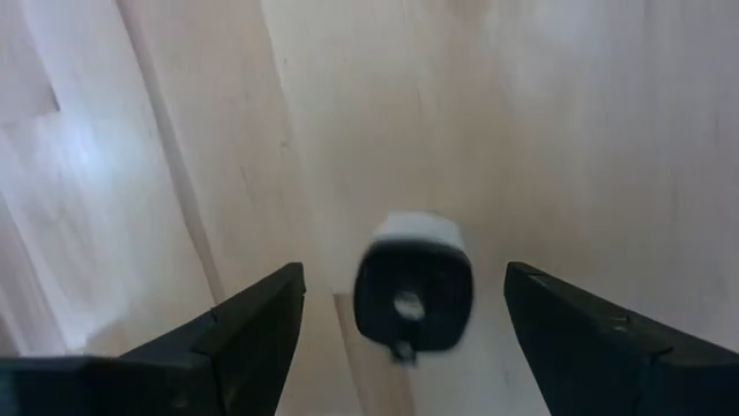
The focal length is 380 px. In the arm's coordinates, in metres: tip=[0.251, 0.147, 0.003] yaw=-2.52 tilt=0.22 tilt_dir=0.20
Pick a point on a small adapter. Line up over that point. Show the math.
Small adapter: at (412, 294)
Going straight down, the gripper lands at: (407, 276)
Offset right in the image: about 0.003 m
Offset up in the image: about 0.002 m
Image right, in the arm's axes = (cos(yaw), sin(yaw)) = (cos(-2.52), sin(-2.52)) = (-0.813, -0.582)
Image up, in the arm's axes = (-sin(yaw), cos(yaw)) = (0.582, -0.813)
Move = offset right * image right + offset up * image up = 0.003 * (-0.813, -0.582) + 0.002 * (0.582, -0.813) = (-0.001, -0.003) m
Goal = tip + move = (0.251, 0.147) + (-0.001, -0.003) = (0.250, 0.144) m
Distance to move = sqrt((-0.001)^2 + (-0.003)^2) = 0.003 m
Lined up already (within 0.02 m)? 0.003 < 0.02, so yes
